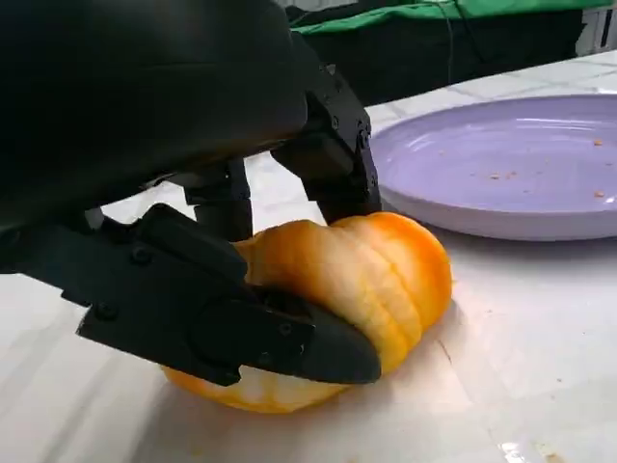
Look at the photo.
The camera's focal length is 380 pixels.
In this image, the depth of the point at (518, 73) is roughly 540 millimetres.
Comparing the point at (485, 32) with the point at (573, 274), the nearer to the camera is the point at (573, 274).
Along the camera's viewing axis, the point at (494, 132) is 293 millimetres out.
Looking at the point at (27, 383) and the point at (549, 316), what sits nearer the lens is the point at (549, 316).
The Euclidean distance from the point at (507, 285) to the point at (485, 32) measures 786 millimetres.
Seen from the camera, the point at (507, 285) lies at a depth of 158 millimetres.
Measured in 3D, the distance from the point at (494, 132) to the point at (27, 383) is 326 millimetres.
